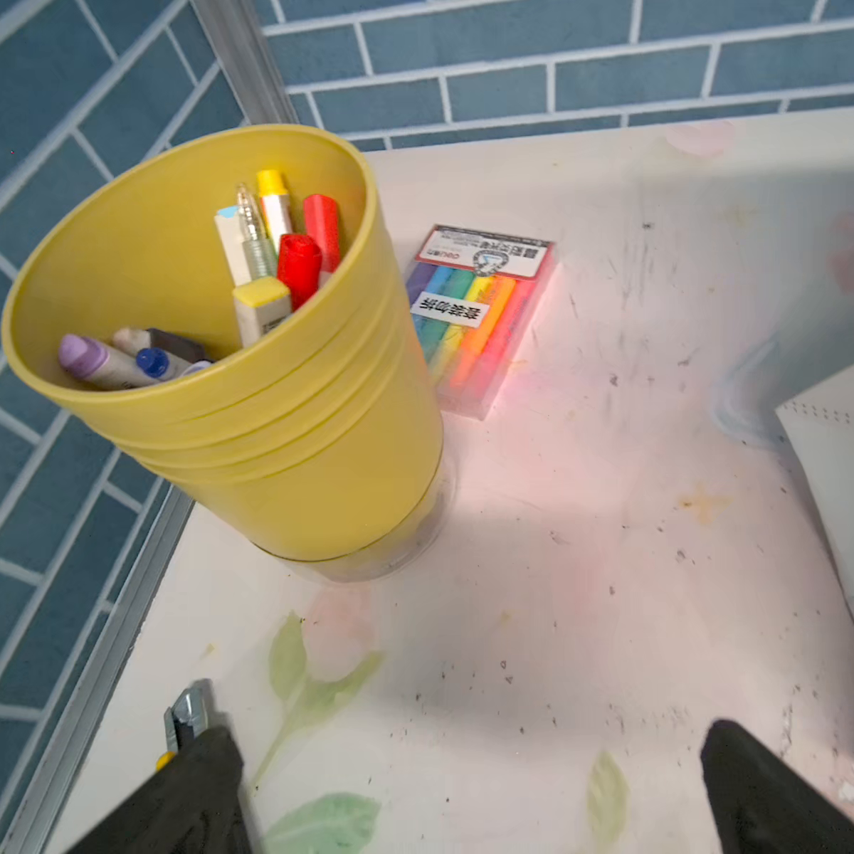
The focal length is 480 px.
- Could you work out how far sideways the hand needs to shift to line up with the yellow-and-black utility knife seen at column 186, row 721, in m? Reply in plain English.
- Lining my fingers up with the yellow-and-black utility knife seen at column 186, row 721 takes a sideways move of 0.138 m to the left.
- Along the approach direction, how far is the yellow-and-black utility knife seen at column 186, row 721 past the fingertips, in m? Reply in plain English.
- Along where the gripper points, the separation between its tips and the yellow-and-black utility knife seen at column 186, row 721 is 0.092 m.
